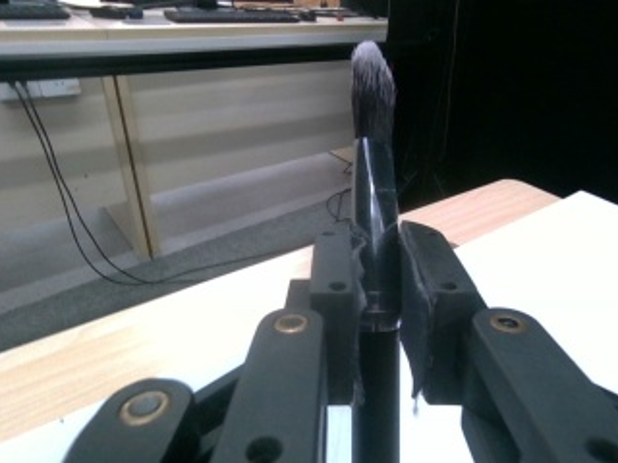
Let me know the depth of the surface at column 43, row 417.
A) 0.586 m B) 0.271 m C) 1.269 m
B
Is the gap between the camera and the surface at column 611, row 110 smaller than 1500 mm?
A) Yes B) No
A
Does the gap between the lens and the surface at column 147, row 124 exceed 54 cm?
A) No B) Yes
B
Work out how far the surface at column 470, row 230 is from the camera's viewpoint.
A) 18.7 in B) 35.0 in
A
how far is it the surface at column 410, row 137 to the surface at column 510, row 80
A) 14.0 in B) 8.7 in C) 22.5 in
A
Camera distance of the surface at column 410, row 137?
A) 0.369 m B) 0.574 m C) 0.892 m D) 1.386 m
D
